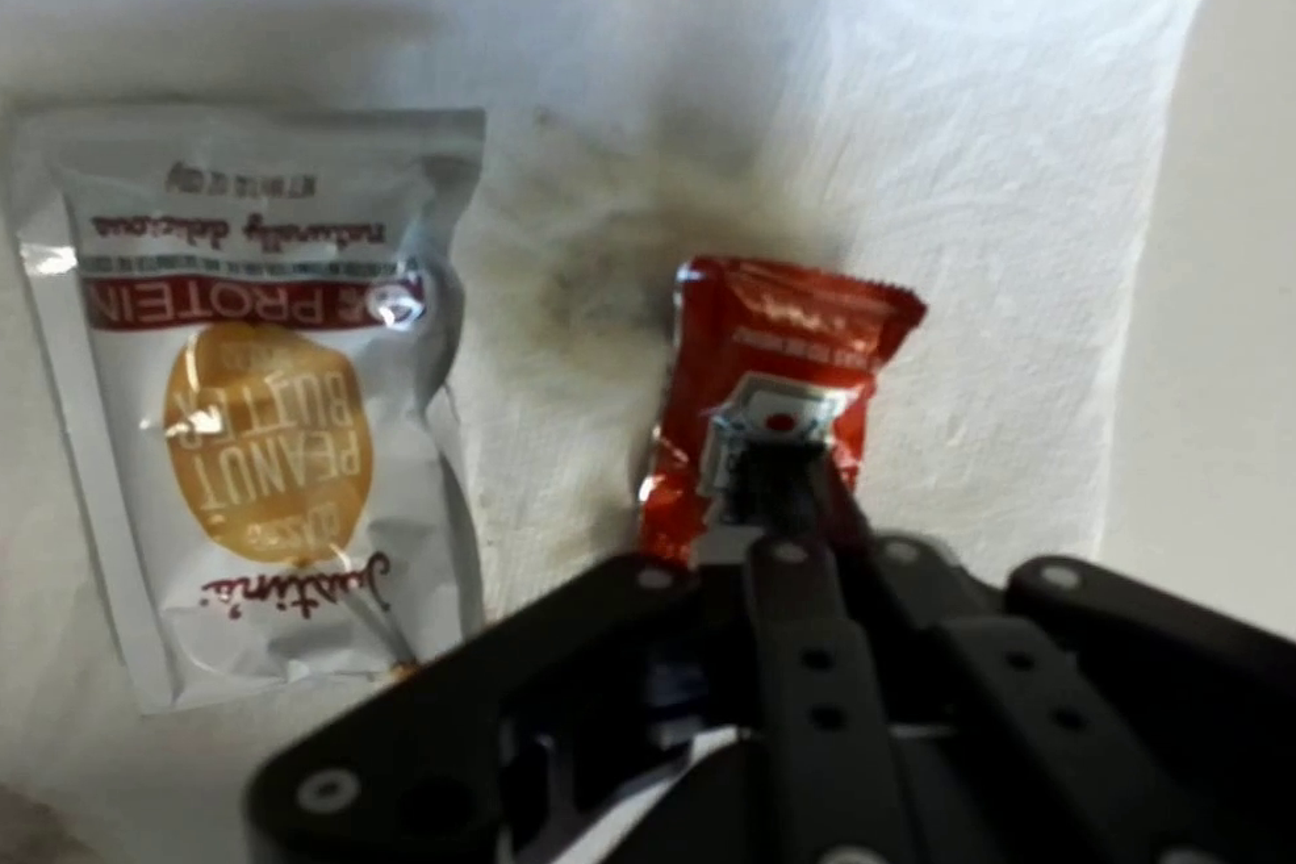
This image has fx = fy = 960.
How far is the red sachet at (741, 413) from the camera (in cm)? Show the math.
Physical size ≈ 3.3 cm
Endpoints: (667, 400), (864, 435)
Size in pixels = √((864 − 667)² + (435 − 400)²) = 200 px
Depth = focal length × physical size / size in pixels = 960 × 3.3 / 200 = 15.8 cm
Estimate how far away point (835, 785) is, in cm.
7.8
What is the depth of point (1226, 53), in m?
0.15
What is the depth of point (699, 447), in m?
0.16
